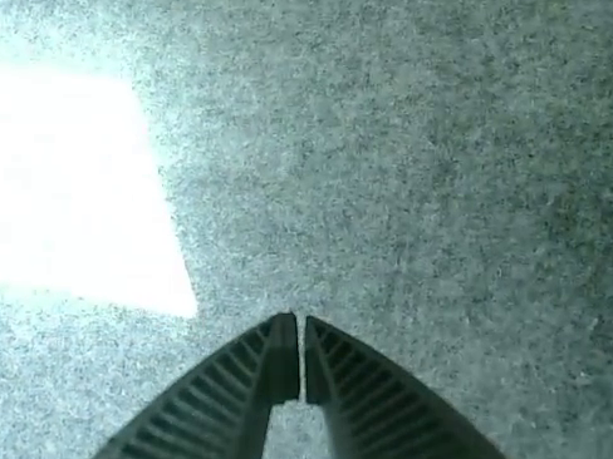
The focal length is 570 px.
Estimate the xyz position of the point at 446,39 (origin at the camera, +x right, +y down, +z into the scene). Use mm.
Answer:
(72, -98, 290)

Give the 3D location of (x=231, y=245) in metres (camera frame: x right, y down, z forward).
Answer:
(-0.040, 0.008, 0.304)

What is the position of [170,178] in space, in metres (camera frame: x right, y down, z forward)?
(-0.075, -0.028, 0.317)

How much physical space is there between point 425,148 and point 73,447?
0.24 metres

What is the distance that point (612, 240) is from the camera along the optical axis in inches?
10.18

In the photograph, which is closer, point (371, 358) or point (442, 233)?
point (371, 358)

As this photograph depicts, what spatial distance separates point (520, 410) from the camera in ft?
0.85

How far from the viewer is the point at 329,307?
28.6cm

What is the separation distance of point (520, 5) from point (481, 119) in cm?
6.2

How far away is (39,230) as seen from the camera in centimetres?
33.3

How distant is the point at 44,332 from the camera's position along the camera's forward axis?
32.4cm

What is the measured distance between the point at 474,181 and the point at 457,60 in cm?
6.3

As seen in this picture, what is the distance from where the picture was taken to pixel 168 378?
302 millimetres

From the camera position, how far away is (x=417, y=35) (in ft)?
0.96

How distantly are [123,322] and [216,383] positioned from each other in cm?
22.4

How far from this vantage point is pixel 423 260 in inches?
10.95

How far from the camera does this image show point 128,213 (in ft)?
1.05

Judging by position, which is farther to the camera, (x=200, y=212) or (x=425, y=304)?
(x=200, y=212)

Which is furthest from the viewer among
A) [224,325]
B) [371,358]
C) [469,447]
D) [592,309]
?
[224,325]

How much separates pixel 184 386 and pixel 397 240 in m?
0.19

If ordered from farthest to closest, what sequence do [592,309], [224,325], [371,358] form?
[224,325] > [592,309] > [371,358]

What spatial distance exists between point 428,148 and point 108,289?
0.619ft

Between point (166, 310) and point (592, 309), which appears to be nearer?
point (592, 309)
